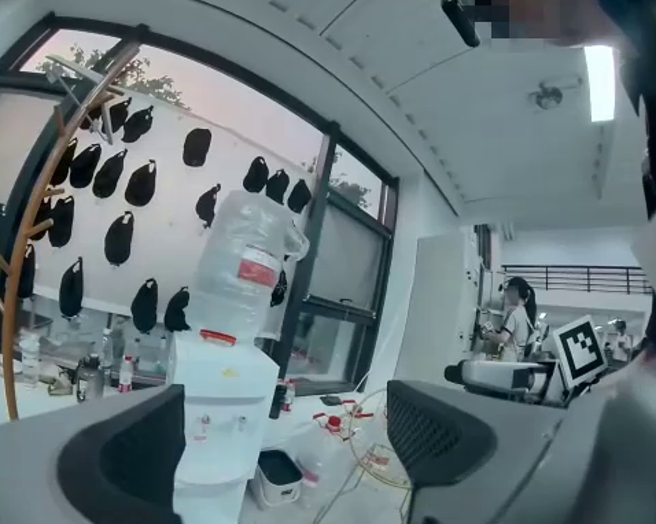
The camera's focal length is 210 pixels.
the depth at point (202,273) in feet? It's about 1.7ft away.
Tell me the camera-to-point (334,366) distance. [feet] The camera is 5.6ft from point (334,366).
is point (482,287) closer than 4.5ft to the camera no
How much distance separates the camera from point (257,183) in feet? 4.2ft or so.
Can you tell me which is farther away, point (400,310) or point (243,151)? Point (400,310) is further.
